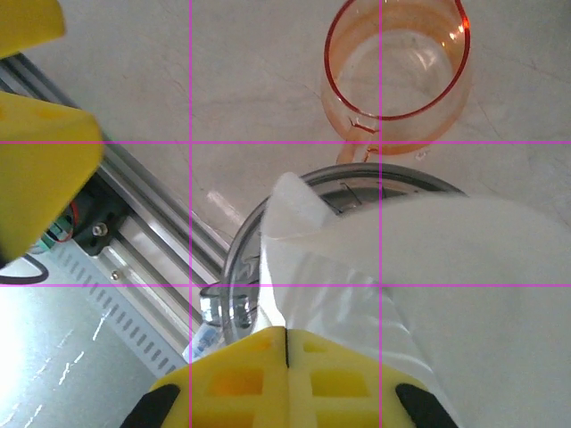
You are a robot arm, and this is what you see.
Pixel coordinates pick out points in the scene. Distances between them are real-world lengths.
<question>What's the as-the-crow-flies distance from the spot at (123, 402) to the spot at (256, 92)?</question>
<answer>Approximately 34.9 cm.</answer>
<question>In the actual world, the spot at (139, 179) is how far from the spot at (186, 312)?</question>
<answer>Approximately 13.8 cm.</answer>
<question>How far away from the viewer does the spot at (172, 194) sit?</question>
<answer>Approximately 33.4 cm.</answer>
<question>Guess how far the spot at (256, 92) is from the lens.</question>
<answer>Approximately 30.0 cm.</answer>
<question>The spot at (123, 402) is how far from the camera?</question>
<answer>Approximately 37.4 cm.</answer>
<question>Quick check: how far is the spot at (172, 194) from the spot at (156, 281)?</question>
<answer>Approximately 8.9 cm.</answer>
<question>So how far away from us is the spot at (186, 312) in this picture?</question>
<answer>Approximately 34.2 cm.</answer>
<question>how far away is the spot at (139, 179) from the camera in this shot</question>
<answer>Approximately 34.4 cm.</answer>
